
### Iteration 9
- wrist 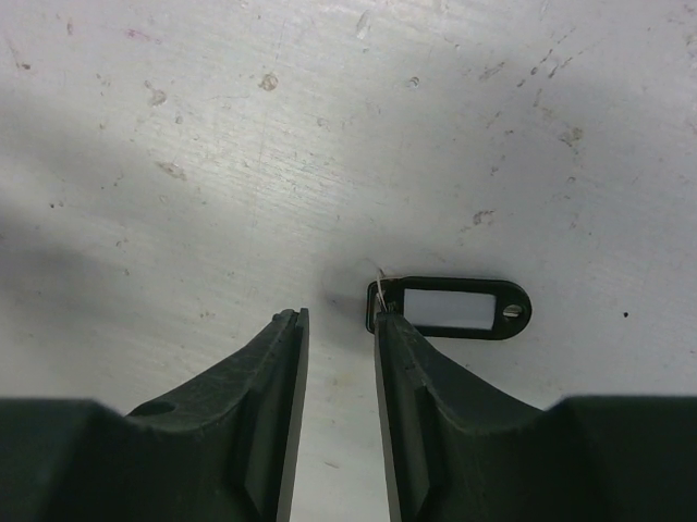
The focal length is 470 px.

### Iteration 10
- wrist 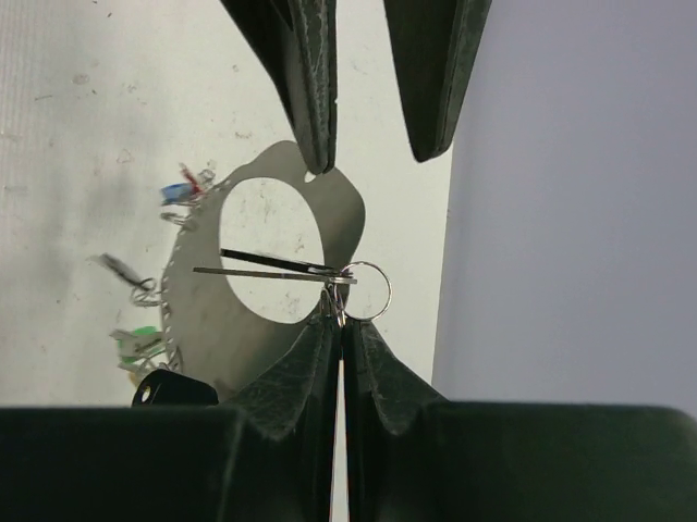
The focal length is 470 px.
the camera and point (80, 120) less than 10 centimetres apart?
nope

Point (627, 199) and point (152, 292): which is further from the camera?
Point (627, 199), I'd say.

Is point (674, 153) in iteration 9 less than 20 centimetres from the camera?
yep

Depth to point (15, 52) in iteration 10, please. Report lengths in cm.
It's 29.7 centimetres away.

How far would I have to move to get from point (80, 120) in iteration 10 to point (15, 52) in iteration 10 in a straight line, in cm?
It comes to 5.3 centimetres.

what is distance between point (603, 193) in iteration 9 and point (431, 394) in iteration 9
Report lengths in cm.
Approximately 9.7 centimetres.

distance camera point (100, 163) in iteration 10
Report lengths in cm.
Maybe 34.4 centimetres.

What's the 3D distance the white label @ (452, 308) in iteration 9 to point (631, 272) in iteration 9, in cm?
Roughly 5.7 centimetres in a straight line.

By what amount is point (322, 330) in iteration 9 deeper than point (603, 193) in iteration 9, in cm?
by 3.3 centimetres

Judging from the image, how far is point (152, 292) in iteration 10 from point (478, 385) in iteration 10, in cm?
approx 57.6 centimetres

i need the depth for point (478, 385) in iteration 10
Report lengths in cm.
The depth is 78.1 centimetres.

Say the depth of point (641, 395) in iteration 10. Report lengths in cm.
63.5 centimetres.

